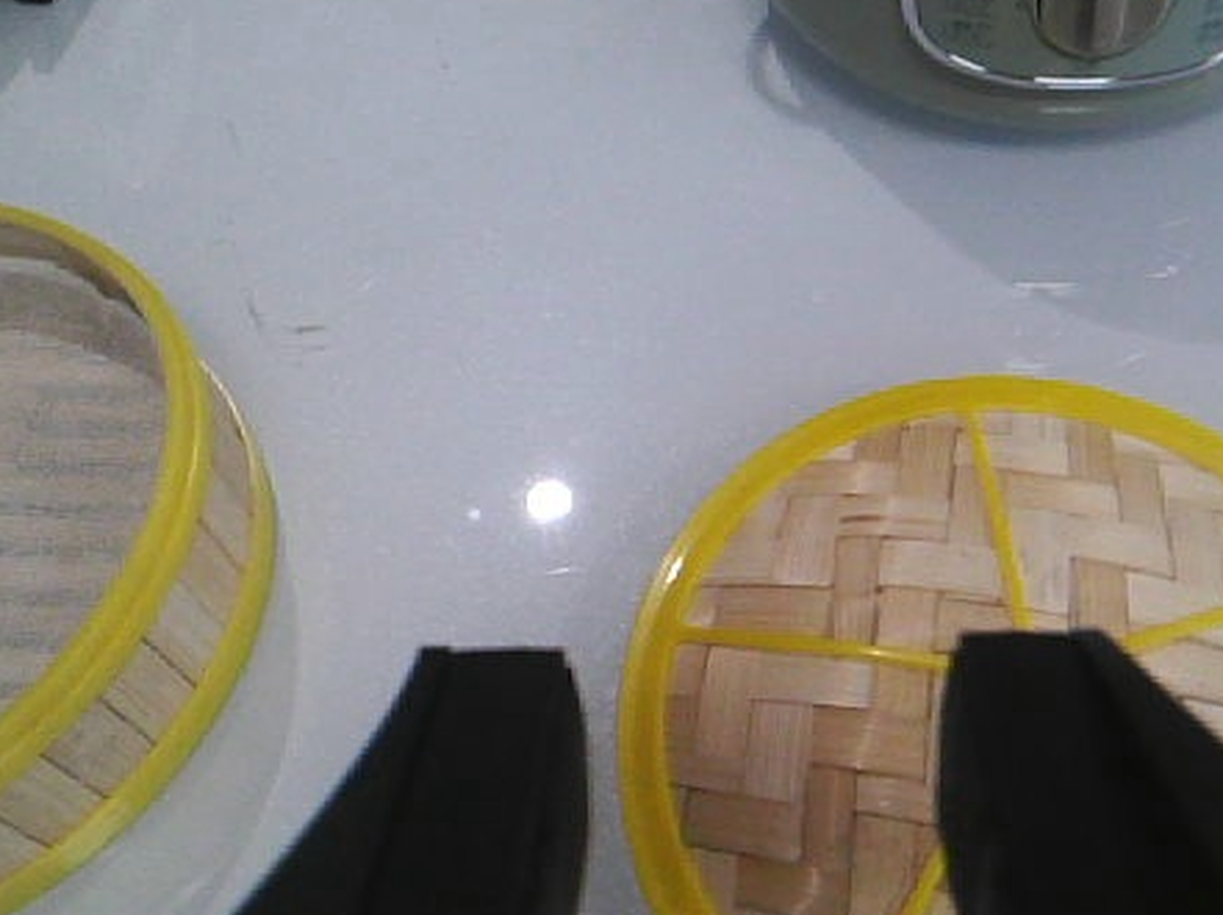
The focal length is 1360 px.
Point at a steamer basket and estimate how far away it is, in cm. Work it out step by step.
Pixel: (65, 497)
Opposite edges: (66, 228), (66, 874)
Size in the image = 874 - 228 = 646 px
True size: about 18.9 cm
Depth = focal length * true size / size in the image = 1360 * 18.9 / 646 = 39.8 cm
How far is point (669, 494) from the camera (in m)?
0.436
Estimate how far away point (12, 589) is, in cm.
39.4
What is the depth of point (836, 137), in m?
0.522
